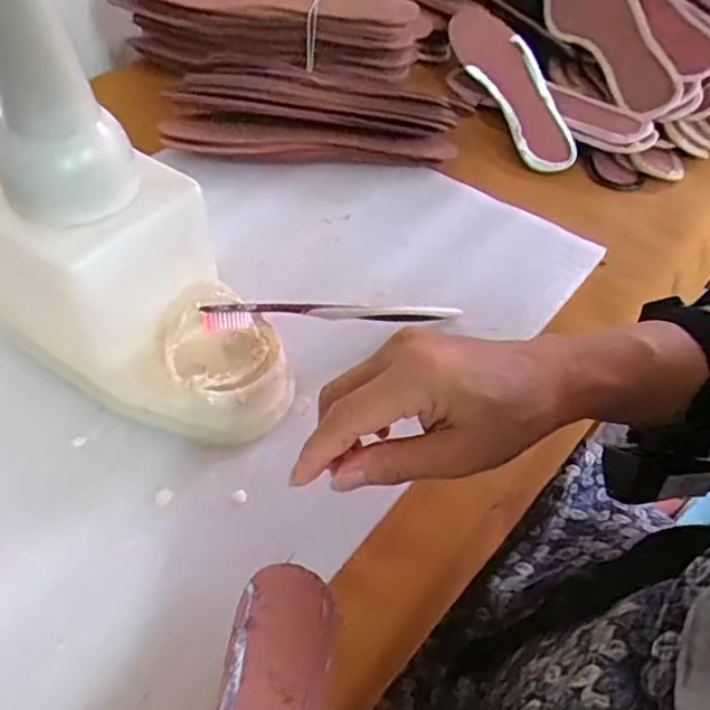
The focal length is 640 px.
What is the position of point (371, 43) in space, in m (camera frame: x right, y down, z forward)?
(0.016, -0.285, 0.608)

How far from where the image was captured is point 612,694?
0.784 feet

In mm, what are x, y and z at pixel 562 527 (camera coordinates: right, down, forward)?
(165, 137, 496)

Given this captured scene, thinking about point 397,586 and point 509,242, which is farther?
point 509,242

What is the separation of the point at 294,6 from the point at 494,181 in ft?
0.78

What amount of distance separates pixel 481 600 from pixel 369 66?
48.7cm

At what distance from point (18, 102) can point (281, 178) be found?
27.1cm

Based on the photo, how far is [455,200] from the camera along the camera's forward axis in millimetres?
551

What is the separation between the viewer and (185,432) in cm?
39.3

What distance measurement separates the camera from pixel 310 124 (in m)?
0.57

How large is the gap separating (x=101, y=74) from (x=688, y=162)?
0.58m

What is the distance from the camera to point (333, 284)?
0.50 meters

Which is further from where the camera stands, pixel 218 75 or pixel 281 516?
pixel 218 75

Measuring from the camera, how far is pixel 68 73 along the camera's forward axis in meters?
0.32

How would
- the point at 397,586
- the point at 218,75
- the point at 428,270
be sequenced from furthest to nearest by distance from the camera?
1. the point at 218,75
2. the point at 428,270
3. the point at 397,586

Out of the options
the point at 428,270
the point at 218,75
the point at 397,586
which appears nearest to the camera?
the point at 397,586

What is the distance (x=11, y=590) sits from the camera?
0.33 meters

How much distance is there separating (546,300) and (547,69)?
0.983ft

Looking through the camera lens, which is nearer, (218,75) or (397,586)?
(397,586)

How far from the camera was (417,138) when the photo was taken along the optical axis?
571 millimetres

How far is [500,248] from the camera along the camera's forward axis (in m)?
0.52

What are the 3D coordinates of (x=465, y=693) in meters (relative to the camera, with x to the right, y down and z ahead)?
(0.077, 0.235, 0.427)

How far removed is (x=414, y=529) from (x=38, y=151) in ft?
0.92
